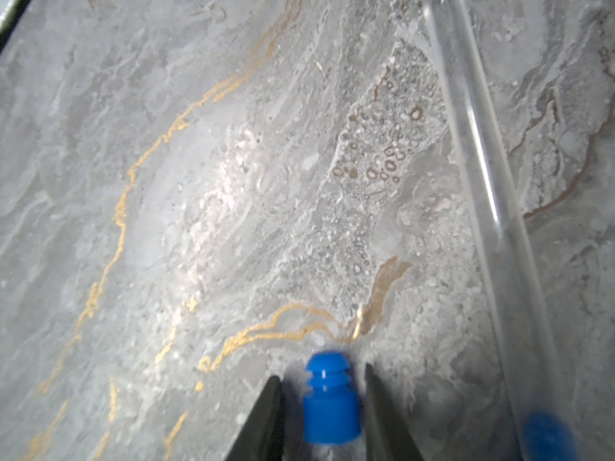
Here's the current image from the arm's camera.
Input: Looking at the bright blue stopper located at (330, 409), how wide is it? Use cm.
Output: 1.6
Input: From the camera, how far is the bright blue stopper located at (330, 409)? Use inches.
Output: 3.4
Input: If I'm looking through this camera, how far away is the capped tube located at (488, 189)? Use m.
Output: 0.105
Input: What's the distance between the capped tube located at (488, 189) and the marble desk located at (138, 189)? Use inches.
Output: 4.7
